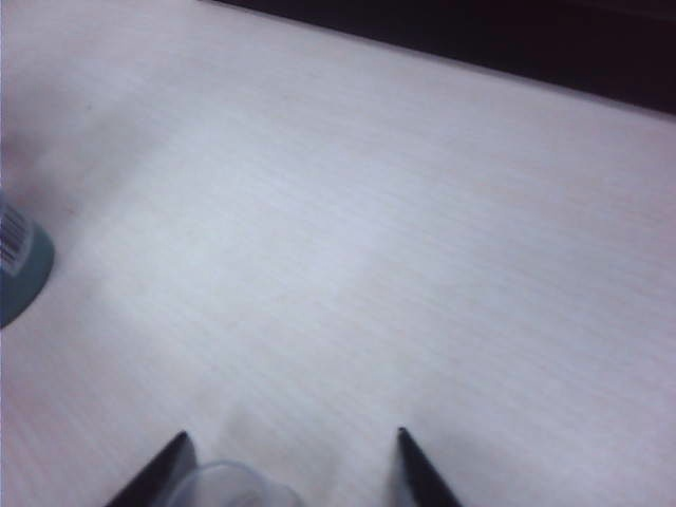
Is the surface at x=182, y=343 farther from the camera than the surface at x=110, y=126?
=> no
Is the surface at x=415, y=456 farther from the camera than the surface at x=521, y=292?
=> no
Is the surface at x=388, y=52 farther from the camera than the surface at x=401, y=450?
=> yes
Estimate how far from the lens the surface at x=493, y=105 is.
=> The range from the camera to the surface at x=493, y=105 is 16.7 centimeters.
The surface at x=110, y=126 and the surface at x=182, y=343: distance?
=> Between the surface at x=110, y=126 and the surface at x=182, y=343, the distance is 11.5 centimeters.
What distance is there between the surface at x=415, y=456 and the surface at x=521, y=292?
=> From the surface at x=415, y=456 to the surface at x=521, y=292 it is 5.7 centimeters.
